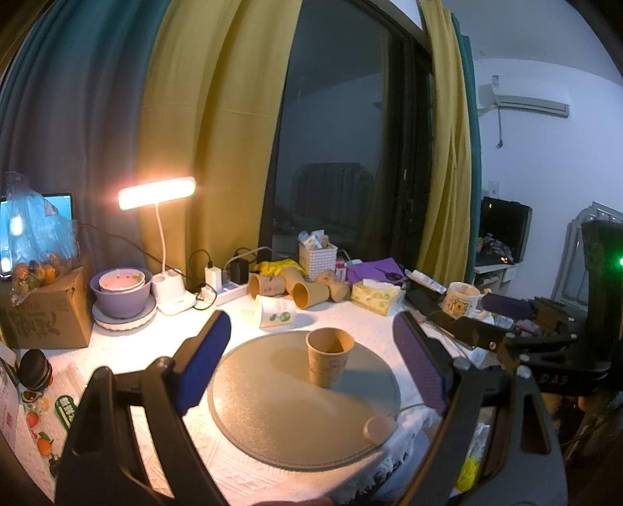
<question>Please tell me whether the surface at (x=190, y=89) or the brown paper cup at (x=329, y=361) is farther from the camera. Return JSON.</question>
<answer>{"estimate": "surface at (x=190, y=89)"}</answer>
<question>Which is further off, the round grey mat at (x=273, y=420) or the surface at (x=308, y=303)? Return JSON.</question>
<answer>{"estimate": "surface at (x=308, y=303)"}</answer>
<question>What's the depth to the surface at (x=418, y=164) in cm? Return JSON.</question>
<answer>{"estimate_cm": 117.2}</answer>
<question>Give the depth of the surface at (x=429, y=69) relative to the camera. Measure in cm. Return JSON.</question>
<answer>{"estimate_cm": 98.9}</answer>
